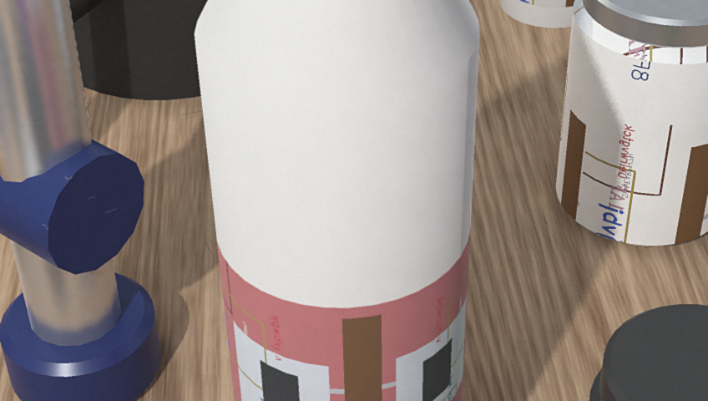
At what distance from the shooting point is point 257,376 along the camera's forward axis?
0.458 m

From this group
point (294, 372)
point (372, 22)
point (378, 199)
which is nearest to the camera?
point (372, 22)

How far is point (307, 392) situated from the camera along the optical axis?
44.7cm

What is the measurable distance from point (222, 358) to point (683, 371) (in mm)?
276

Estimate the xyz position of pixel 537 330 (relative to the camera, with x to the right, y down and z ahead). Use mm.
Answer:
(88, 62, 631)

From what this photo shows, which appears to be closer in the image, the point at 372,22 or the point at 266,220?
the point at 372,22

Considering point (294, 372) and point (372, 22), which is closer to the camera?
point (372, 22)

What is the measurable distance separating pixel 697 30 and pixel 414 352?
24.0cm

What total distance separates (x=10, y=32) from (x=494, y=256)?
0.291 metres

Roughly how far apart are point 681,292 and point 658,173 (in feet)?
0.201

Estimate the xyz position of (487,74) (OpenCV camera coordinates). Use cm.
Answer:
(8.2, -7.7, 80.6)

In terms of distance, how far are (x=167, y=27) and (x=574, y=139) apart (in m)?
0.249

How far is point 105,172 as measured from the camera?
53.0 cm

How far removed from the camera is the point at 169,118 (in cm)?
77.6

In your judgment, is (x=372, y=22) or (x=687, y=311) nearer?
(x=372, y=22)

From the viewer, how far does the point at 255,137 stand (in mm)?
388

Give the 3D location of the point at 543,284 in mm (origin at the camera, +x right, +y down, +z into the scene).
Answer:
(95, 42, 657)

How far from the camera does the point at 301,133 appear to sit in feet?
1.244

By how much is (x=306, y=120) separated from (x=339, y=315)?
0.250ft

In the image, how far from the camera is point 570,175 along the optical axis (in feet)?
2.218

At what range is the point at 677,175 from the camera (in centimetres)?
64.1

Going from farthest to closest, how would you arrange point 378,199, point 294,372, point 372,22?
point 294,372 > point 378,199 > point 372,22

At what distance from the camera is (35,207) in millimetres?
518
